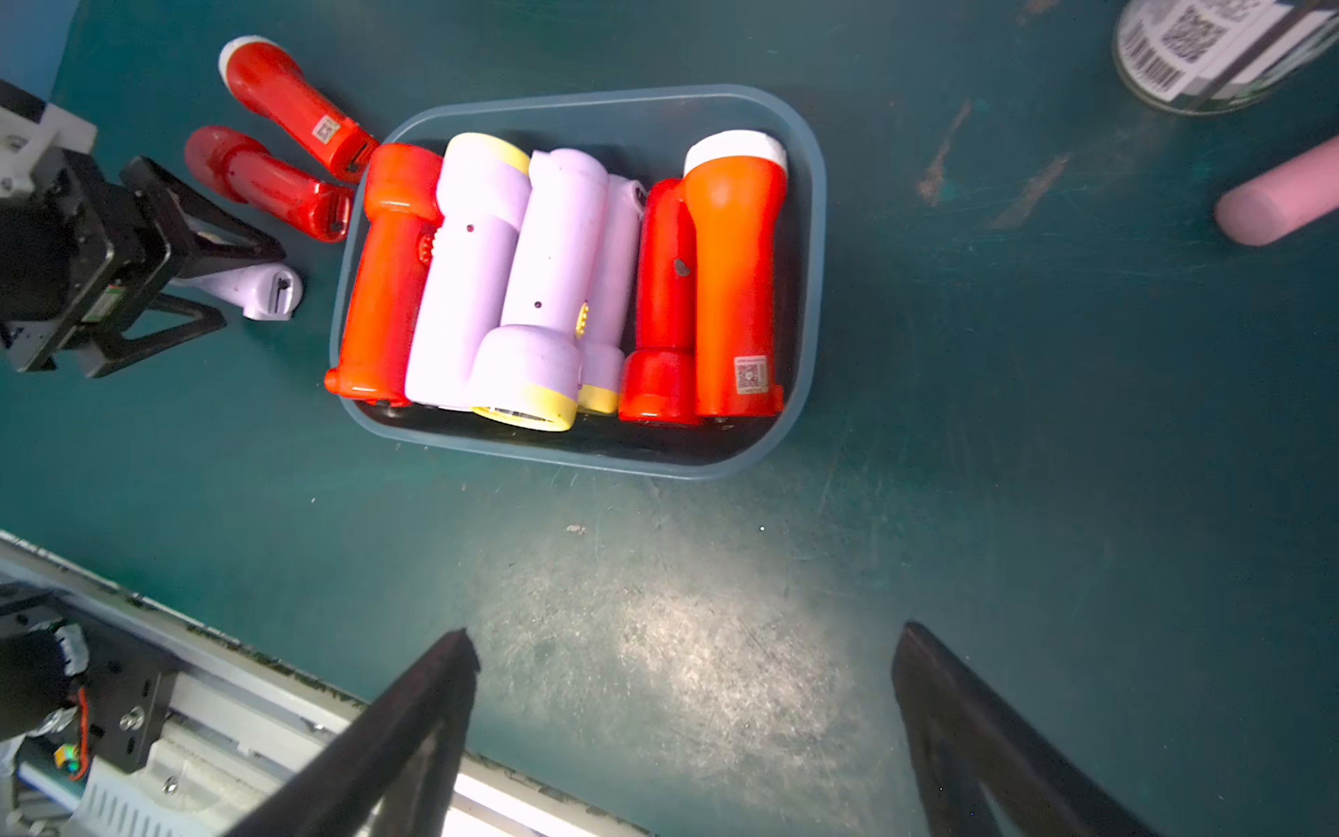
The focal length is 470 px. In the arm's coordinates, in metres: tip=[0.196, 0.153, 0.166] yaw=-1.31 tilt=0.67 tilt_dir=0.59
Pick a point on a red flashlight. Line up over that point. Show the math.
Red flashlight: pixel (230, 161)
Going straight down, the gripper lands at: (743, 554)
Error right in the picture: about -0.342 m
Error up in the picture: about 0.234 m
Picture right, in the arm's axes = (cos(yaw), sin(yaw)) = (cos(-1.31), sin(-1.31)) = (0.258, -0.966)
Picture up, in the arm's axes = (-sin(yaw), cos(yaw)) = (0.966, 0.258)
Move = error right * picture right + error up * picture up = -0.342 * (0.258, -0.966) + 0.234 * (0.966, 0.258) = (0.138, 0.391) m
Goal = tip + move = (0.196, 0.153) + (0.138, 0.391) = (0.334, 0.544) m
Distance to move = sqrt(0.138^2 + 0.391^2) = 0.415 m
Lined up already (within 0.02 m)? 0.415 >= 0.02, so no
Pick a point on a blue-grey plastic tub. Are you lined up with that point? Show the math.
Blue-grey plastic tub: pixel (639, 129)
Going straight down, the gripper lands at: (743, 554)
Error right in the picture: about -0.043 m
Error up in the picture: about 0.196 m
Picture right, in the arm's axes = (cos(yaw), sin(yaw)) = (cos(-1.31), sin(-1.31)) = (0.258, -0.966)
Picture up, in the arm's axes = (-sin(yaw), cos(yaw)) = (0.966, 0.258)
Move = error right * picture right + error up * picture up = -0.043 * (0.258, -0.966) + 0.196 * (0.966, 0.258) = (0.178, 0.092) m
Goal = tip + move = (0.196, 0.153) + (0.178, 0.092) = (0.374, 0.245) m
Distance to move = sqrt(0.178^2 + 0.092^2) = 0.200 m
Lined up (within 0.02 m)? 0.200 >= 0.02, so no
